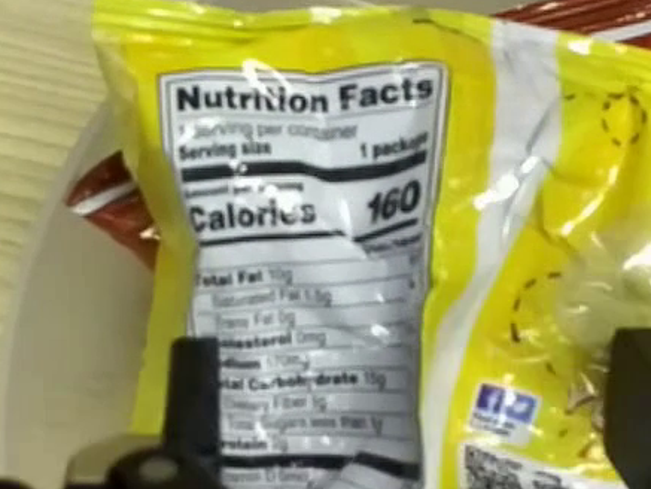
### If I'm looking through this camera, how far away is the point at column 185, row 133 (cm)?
16.2

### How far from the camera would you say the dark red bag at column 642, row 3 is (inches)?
7.3

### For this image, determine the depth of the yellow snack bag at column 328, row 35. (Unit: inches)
6.4

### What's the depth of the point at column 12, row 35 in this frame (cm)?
26.8

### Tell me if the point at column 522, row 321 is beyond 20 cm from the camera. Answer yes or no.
no

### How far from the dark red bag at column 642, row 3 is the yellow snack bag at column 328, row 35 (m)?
0.056

